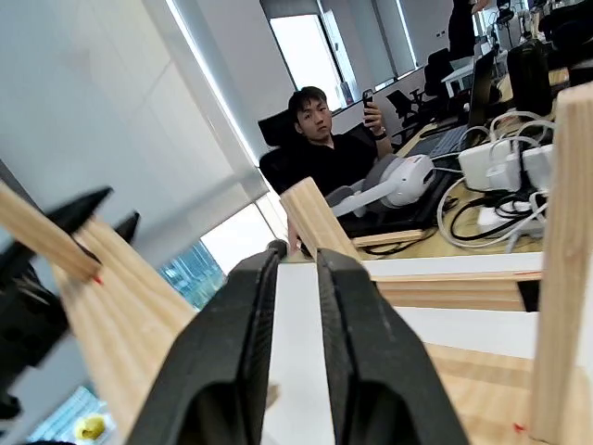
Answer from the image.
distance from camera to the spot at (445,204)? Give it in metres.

0.597 metres

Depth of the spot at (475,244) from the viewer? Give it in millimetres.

447 millimetres

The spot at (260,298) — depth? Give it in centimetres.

6.8 centimetres

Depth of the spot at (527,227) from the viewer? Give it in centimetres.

39.9 centimetres

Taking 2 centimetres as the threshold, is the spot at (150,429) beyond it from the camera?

Yes

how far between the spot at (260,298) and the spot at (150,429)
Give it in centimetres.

3.2 centimetres

